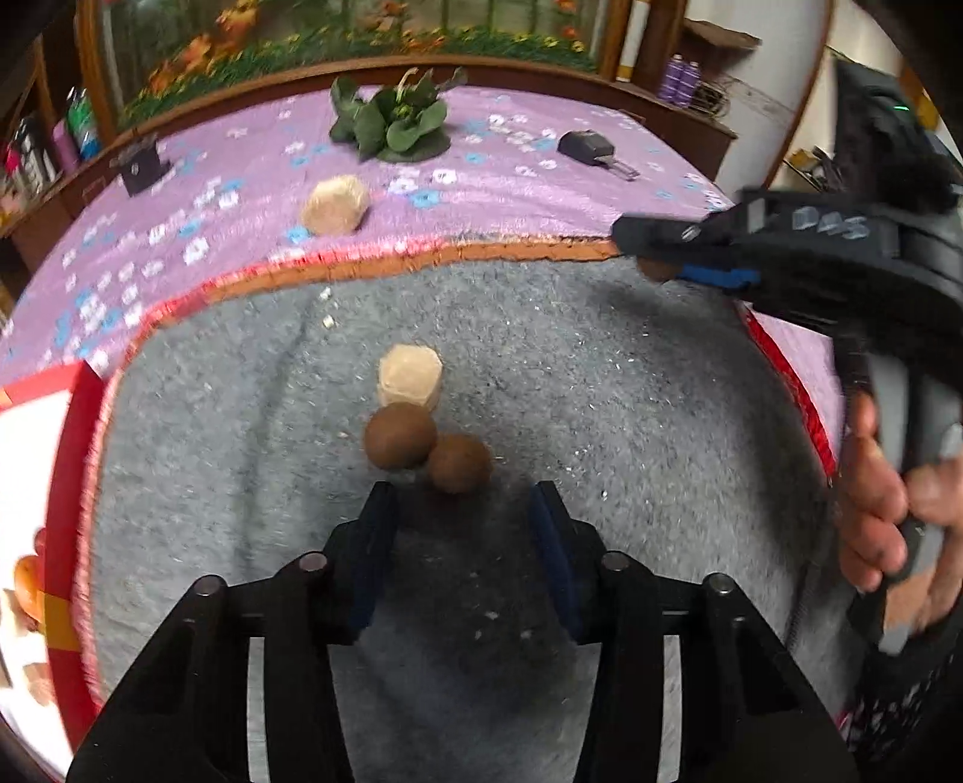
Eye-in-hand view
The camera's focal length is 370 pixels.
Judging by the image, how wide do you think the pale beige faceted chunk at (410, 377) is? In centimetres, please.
2
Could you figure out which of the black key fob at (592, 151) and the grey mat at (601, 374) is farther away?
black key fob
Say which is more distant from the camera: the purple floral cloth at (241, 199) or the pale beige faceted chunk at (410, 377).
purple floral cloth
